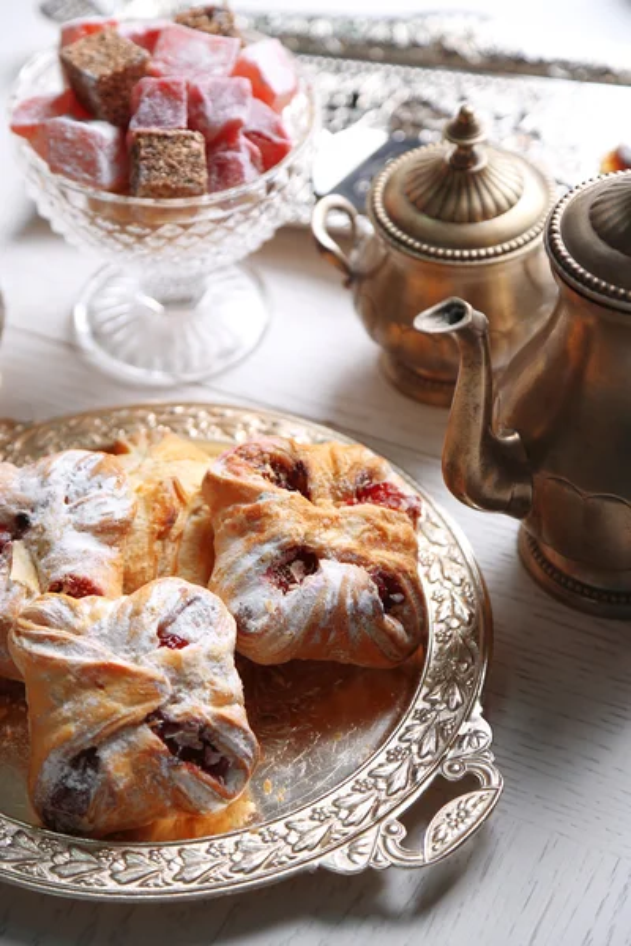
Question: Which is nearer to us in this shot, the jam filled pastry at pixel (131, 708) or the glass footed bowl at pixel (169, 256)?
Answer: The jam filled pastry

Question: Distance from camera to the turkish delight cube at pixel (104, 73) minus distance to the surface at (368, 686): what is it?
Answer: 9.3 cm

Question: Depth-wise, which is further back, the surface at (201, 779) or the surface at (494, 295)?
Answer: The surface at (494, 295)

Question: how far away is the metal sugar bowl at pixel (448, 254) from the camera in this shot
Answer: 63.7 cm

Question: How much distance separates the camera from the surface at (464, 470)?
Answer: 56.9 cm

